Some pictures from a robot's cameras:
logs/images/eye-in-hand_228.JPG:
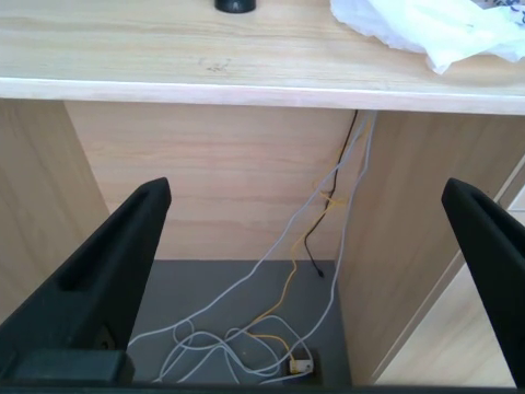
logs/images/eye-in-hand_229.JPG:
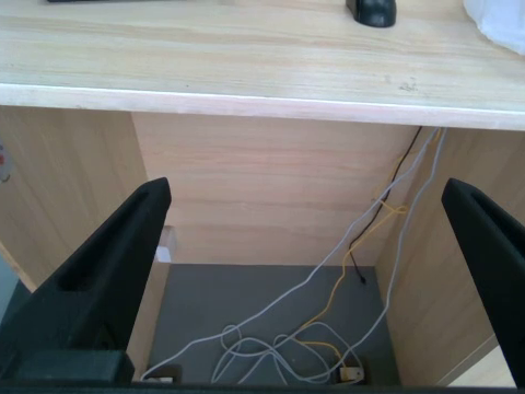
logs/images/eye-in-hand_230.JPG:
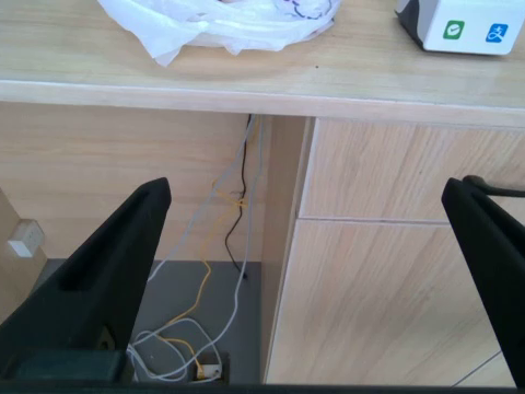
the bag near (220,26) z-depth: 13 inches
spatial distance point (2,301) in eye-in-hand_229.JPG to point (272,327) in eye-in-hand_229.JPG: 35 inches
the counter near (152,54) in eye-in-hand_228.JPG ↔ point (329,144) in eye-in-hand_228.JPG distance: 27 inches
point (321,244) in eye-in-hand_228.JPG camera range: 51 inches
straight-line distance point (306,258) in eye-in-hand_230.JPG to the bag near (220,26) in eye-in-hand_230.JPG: 11 inches
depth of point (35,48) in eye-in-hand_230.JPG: 14 inches
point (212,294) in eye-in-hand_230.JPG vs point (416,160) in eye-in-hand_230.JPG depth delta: 36 inches
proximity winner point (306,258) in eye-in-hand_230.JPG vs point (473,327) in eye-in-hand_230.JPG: point (306,258) in eye-in-hand_230.JPG
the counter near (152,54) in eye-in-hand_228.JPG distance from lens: 14 inches
